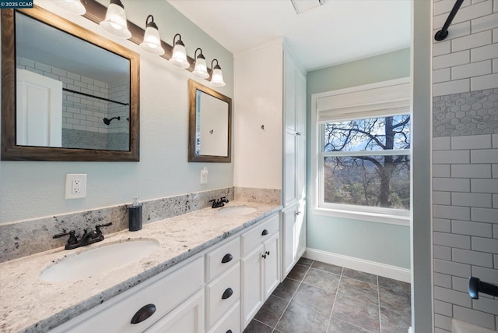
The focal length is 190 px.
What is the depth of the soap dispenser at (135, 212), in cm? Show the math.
Edges: (135, 197), (136, 231)
Physical size ≈ 19.7 cm
Apparent size = √((136 - 135)² + (231 - 197)²) = 34 px
Distance from the camera = focal length × physical size / apparent size = 190 × 19.7 / 34 = 110.1 cm
